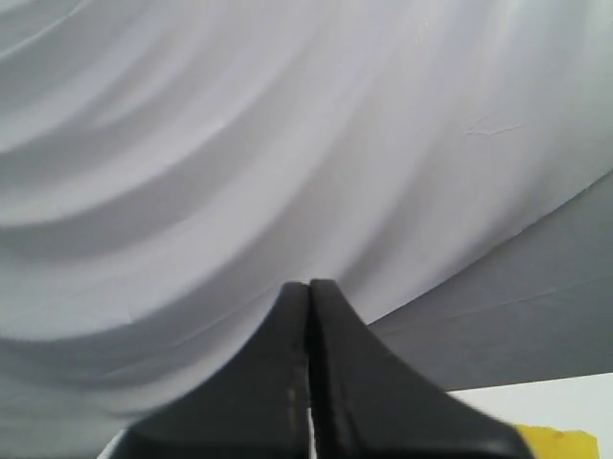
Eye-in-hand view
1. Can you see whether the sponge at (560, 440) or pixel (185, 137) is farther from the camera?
pixel (185, 137)
